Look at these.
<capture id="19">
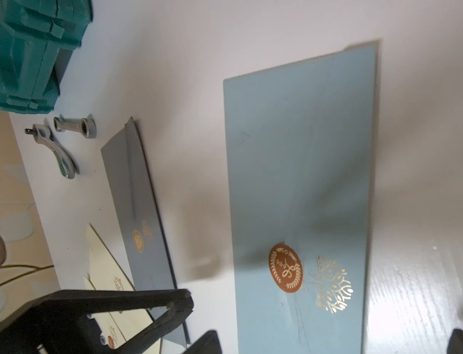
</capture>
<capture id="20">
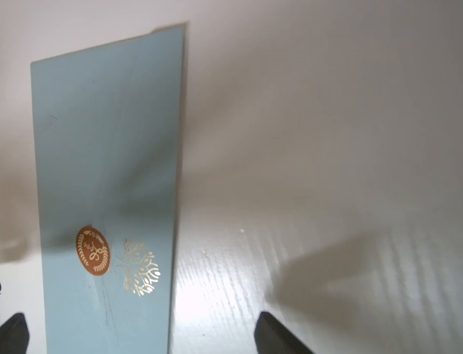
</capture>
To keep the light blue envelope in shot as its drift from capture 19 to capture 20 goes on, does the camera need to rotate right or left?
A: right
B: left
B

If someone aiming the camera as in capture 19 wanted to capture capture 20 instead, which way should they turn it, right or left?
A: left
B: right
B

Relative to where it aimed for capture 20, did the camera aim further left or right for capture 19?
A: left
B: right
A

